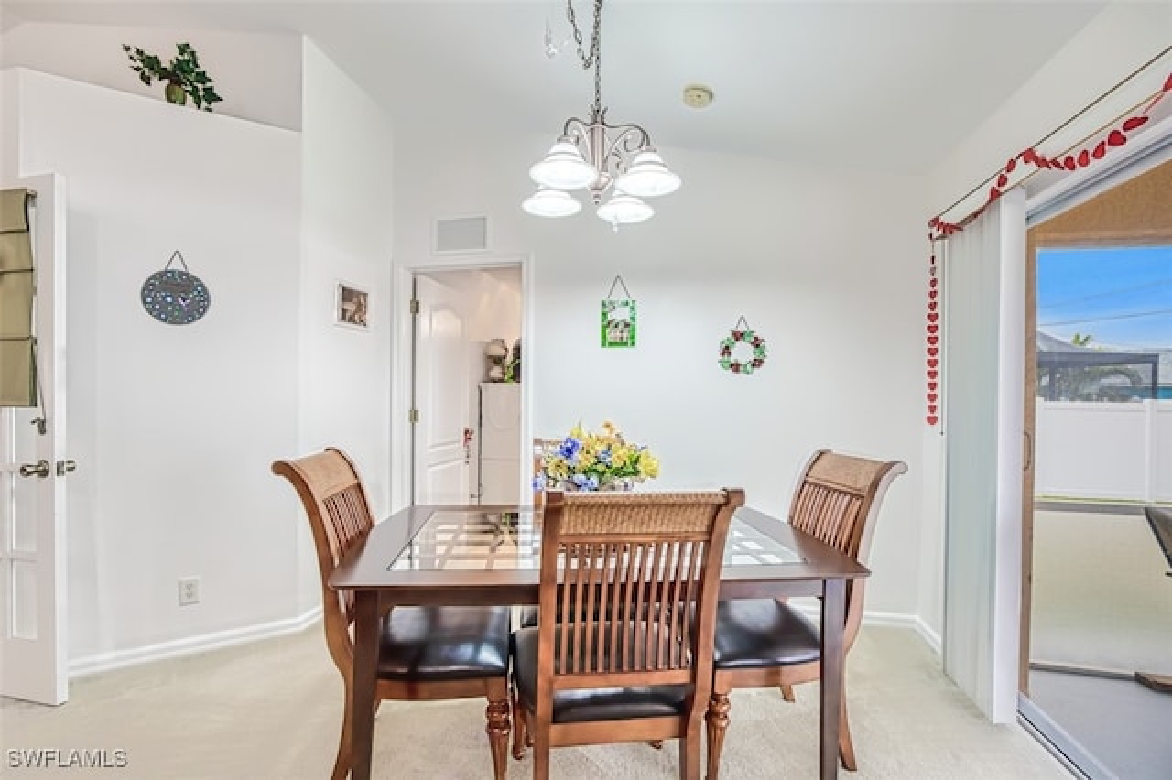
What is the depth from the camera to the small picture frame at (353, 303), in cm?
351.4
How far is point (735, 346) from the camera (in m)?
3.44
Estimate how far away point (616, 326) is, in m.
3.59
